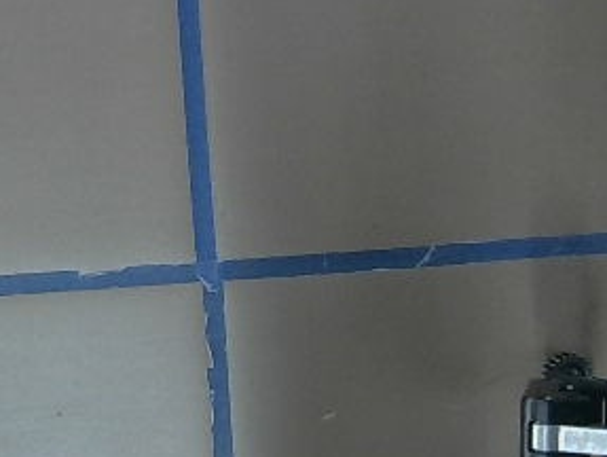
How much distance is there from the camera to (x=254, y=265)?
1.539 ft

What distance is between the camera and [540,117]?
478mm

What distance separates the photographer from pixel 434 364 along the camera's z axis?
47.5cm

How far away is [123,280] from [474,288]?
16.7 cm

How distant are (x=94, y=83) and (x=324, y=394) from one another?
18.5 centimetres

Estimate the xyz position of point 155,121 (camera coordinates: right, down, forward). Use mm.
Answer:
(-70, -51, 466)

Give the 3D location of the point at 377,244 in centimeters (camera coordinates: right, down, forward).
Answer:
(3.5, 0.8, 47.3)

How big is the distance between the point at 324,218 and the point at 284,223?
0.019 metres

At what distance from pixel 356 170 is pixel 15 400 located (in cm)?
19.8

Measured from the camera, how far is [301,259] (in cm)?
47.1

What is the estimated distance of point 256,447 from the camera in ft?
1.540

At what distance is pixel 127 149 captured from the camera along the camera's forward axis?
0.465 metres

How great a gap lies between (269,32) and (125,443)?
0.208 meters

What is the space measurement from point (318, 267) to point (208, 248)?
0.175 feet

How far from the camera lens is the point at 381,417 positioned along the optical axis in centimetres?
47.3

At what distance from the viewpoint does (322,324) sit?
0.471 m

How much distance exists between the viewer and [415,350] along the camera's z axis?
1.557 feet

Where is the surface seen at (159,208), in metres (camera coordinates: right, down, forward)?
(-0.069, -0.010, 0.466)
